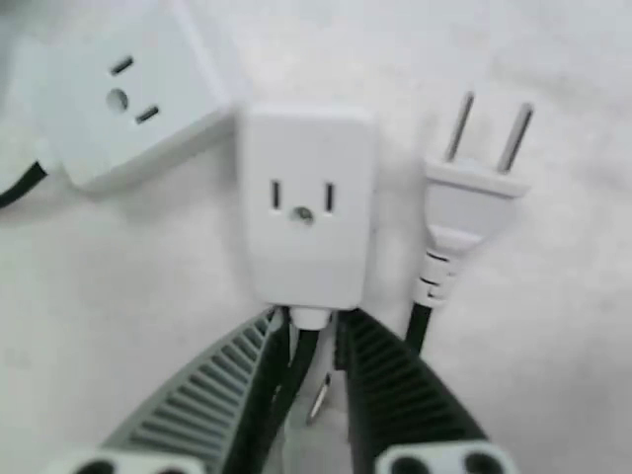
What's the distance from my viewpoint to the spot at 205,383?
4 in
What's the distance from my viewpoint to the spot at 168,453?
3 in
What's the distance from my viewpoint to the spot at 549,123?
4 in
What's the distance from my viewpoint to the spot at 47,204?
5 in
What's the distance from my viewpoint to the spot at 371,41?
4 in
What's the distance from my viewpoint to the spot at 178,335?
5 in
